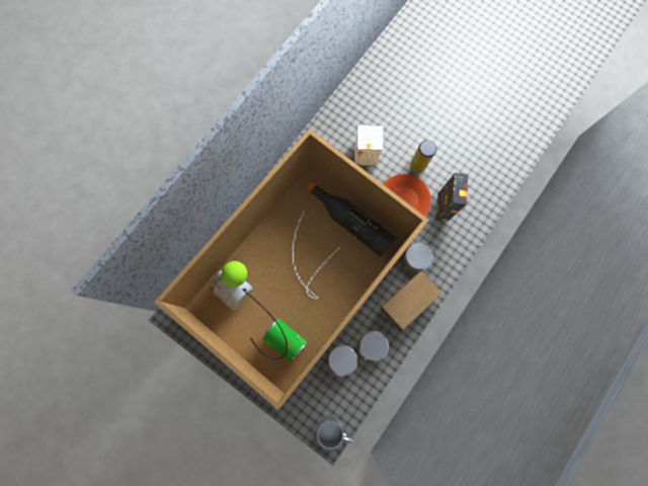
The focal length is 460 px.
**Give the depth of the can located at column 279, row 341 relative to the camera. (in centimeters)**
125cm.

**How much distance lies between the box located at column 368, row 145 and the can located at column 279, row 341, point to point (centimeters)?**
61cm.

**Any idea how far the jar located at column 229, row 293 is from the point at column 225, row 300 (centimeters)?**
3cm.

